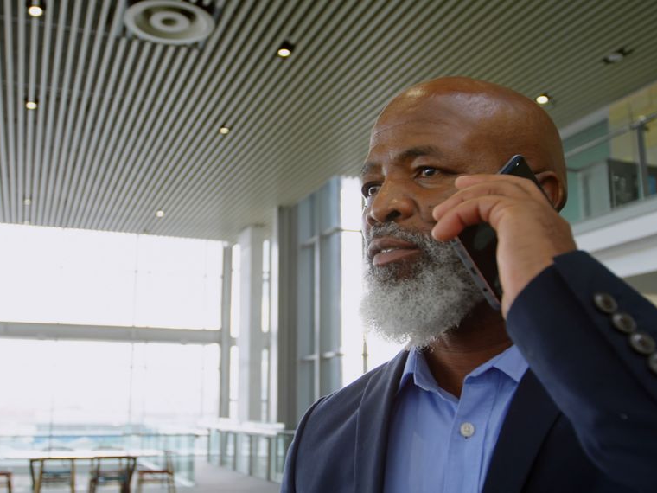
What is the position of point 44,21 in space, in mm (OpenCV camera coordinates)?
(-2797, -2218, 7398)

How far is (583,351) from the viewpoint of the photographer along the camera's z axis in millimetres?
536

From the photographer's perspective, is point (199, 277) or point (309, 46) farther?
point (199, 277)

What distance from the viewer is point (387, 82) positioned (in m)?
8.85

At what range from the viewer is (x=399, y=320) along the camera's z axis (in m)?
0.90

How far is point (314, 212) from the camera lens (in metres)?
14.9

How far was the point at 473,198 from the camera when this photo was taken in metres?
0.61

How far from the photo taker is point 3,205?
15.0 meters

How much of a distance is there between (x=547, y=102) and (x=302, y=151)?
3.81 metres

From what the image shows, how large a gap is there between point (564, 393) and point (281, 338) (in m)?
14.6

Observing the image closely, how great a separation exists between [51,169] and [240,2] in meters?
6.66

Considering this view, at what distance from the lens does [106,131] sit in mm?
10643

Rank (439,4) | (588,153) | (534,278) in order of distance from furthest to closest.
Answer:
(588,153) > (439,4) > (534,278)

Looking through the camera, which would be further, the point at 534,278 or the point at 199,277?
the point at 199,277

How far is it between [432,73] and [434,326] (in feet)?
26.5

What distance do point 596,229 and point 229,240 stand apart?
11.4 meters

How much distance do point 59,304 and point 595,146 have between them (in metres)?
14.3

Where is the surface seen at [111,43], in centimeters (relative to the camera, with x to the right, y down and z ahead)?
(-228, -214, 793)

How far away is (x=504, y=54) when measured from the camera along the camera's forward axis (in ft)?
26.8

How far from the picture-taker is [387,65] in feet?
27.4

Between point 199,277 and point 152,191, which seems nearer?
point 152,191

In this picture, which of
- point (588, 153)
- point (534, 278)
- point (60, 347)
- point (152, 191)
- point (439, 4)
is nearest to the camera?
point (534, 278)

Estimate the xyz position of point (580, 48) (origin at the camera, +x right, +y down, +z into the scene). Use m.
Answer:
(2.69, -2.12, 8.13)
